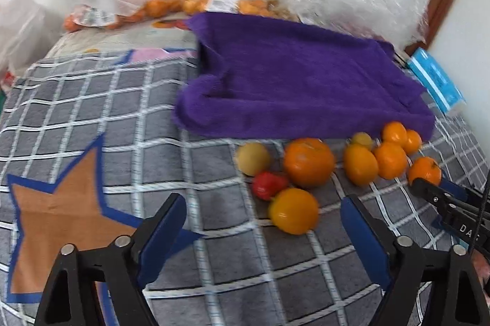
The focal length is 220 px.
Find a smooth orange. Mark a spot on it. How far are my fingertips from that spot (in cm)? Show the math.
Where the fingertips would meet: at (263, 194), depth ≈ 13.1 cm
Smooth orange: at (309, 162), depth ≈ 15.9 cm
Ahead = object depth − fingertip depth = 15.9 − 13.1 = 2.8 cm
Right of the fingertips ≈ 3.4 cm
Down from the fingertips ≈ -1.6 cm
Total distance = √(ahead² + right² + down²) = √(2.8² + 3.4² + (-1.6)²) = 4.7 cm
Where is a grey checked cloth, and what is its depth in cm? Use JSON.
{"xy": [250, 286], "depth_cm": 11.3}
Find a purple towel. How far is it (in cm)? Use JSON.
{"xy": [274, 77], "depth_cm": 25.3}
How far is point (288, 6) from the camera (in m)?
0.343
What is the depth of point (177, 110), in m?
0.167
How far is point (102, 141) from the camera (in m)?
0.152
